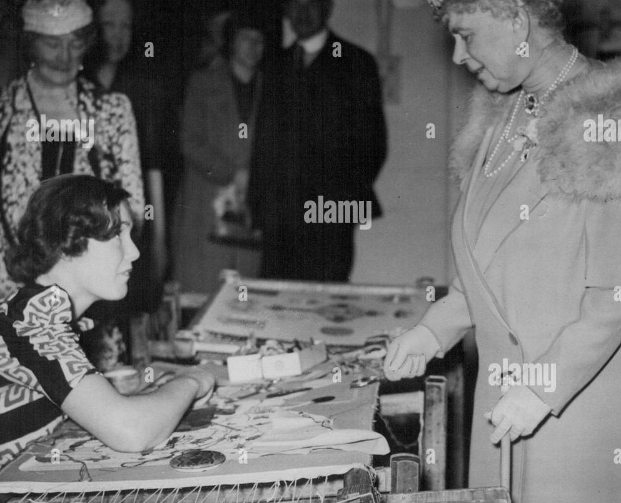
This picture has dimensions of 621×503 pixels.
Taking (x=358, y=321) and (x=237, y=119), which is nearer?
(x=358, y=321)

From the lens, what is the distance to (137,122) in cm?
366

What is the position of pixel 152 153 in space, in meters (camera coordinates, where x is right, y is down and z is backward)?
(-0.68, -0.42, -3.68)

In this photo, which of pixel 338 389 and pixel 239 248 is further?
pixel 239 248

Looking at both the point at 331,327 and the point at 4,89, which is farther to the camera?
the point at 4,89

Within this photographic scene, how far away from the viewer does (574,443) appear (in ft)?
5.98

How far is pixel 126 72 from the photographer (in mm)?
3567

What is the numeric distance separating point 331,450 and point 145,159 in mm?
2293

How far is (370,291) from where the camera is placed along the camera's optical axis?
110 inches

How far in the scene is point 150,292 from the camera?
3560 millimetres

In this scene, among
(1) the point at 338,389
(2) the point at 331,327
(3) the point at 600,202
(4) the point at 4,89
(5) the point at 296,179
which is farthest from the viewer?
(5) the point at 296,179

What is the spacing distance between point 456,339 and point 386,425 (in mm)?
266

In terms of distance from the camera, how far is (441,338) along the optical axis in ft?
6.49

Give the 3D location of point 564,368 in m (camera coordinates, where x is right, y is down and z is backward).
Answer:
(0.50, 0.23, -1.68)

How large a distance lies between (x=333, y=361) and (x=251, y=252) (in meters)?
1.76

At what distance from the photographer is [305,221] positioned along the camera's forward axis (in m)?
3.91

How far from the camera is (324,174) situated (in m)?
3.63

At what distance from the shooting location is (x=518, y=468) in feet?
6.16

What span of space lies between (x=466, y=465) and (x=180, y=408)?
133cm

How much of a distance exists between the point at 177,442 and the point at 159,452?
5 centimetres

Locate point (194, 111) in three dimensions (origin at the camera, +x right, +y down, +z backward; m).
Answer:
(-0.51, -0.62, -3.78)

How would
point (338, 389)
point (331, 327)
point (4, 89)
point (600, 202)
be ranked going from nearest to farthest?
point (600, 202) → point (338, 389) → point (331, 327) → point (4, 89)

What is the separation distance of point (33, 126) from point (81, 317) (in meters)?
1.22
